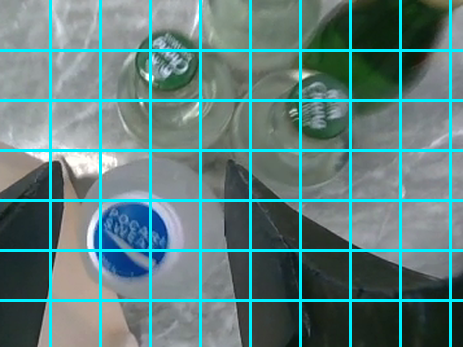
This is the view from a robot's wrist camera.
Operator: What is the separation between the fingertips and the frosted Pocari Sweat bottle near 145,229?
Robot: roughly 2 cm
